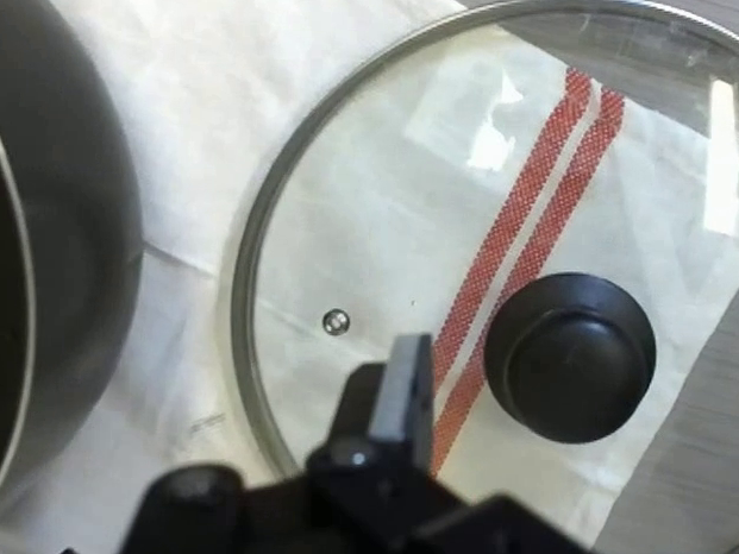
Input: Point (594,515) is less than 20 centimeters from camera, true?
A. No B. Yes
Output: A
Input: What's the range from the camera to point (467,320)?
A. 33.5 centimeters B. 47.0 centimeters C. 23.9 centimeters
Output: A
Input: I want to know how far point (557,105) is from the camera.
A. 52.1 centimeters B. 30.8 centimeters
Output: B
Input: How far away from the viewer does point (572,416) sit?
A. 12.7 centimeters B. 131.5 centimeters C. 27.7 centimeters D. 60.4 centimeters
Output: C
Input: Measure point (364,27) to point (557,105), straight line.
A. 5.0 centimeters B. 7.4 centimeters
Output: B
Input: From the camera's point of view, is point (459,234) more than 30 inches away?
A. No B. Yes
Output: A
